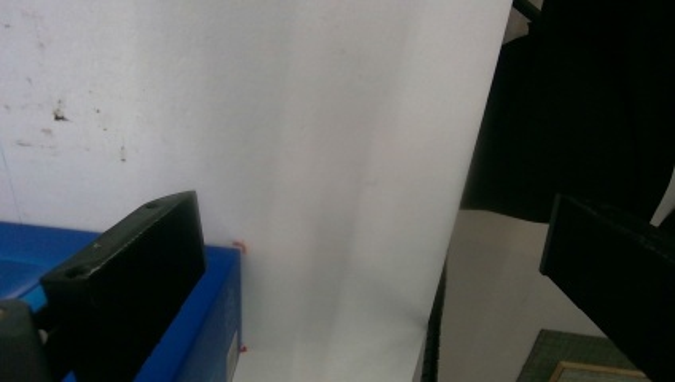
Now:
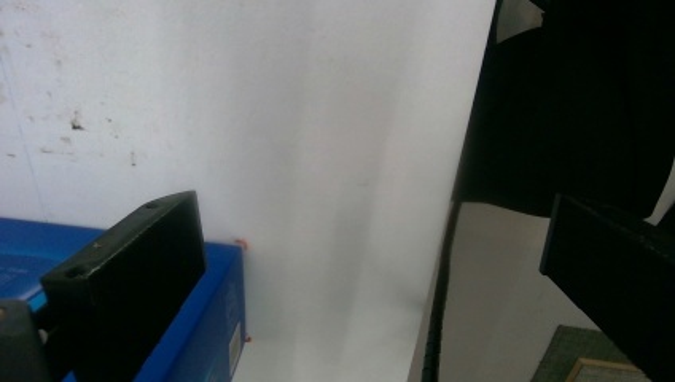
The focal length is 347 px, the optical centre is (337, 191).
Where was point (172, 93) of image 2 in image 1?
[169, 83]
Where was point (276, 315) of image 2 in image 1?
[273, 323]
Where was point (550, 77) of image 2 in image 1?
[550, 80]
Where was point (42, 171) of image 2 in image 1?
[18, 166]
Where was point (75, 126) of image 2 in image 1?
[58, 117]
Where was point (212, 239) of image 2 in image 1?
[210, 241]
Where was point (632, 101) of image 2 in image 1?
[631, 105]
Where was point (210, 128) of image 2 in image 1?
[210, 121]
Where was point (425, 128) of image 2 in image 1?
[438, 126]
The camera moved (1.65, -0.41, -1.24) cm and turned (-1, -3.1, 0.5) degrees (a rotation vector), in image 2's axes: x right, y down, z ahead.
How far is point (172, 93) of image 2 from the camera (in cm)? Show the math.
Match in image 1: (169, 83)
Lens distortion: small
Without the rotation = (169, 83) rotated by (1, 3.1, -0.5) degrees = (190, 80)
Disparity in x = 190 - 172 = 18 px
Pixels from centre = 190 - 337 = -147 px
Depth = (focal length * move right - pixels from centre * move ahead) / disparity = (347 * 1.65 - (-147) * (-1.24)) / 18 = (572.55 - 182.28) / 18 = 390.27 / 18 = 21.7 cm
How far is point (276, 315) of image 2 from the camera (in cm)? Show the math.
Match in image 1: (273, 323)
Lens distortion: small
Without the rotation = (273, 323) rotated by (1, 3.1, -0.5) degrees = (294, 316)
Disparity in x = 294 - 276 = 18 px
Pixels from centre = 294 - 337 = -43 px
Depth = (focal length * move right - pixels from centre * move ahead) / disparity = (347 * 1.65 - (-43) * (-1.24)) / 18 = (572.55 - 53.32) / 18 = 519.23 / 18 = 28.8 cm
